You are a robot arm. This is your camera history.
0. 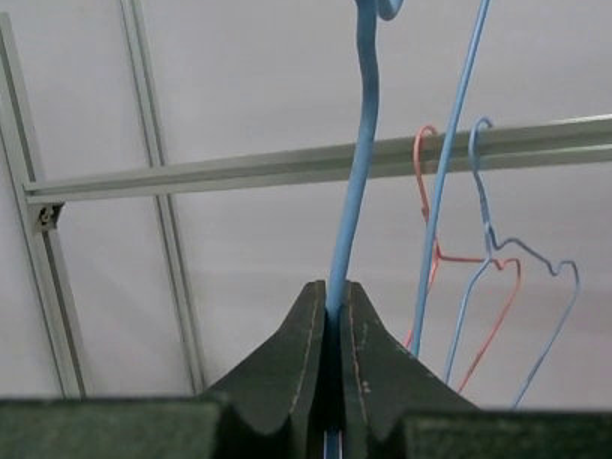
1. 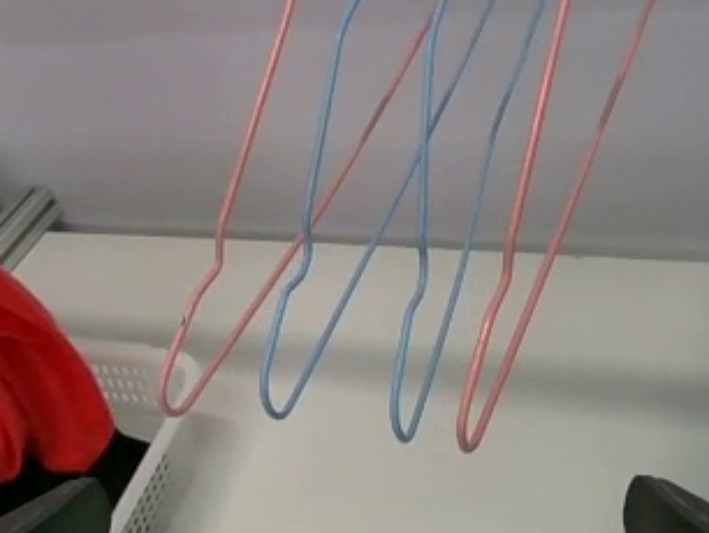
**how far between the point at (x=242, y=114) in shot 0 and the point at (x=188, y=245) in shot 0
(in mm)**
Close to 301 mm.

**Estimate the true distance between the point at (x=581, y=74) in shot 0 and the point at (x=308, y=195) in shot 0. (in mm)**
Best guess: 427 mm.

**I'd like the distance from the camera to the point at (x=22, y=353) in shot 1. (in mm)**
Around 598 mm.

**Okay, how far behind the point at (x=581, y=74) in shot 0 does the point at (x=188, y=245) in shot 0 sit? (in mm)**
About 477 mm further away.

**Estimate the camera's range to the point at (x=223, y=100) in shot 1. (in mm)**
Depth: 945 mm.

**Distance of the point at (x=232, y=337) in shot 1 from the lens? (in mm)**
890 mm, roughly.

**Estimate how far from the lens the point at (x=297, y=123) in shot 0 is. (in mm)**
That's 880 mm.

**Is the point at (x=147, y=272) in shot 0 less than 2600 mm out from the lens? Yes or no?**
Yes.

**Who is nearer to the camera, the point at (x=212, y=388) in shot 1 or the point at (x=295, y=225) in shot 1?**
That would be the point at (x=212, y=388) in shot 1.

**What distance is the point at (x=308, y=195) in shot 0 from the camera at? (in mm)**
Around 912 mm.

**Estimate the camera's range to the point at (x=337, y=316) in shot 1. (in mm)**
It's about 874 mm away.

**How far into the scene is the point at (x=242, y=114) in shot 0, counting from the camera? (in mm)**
About 941 mm.

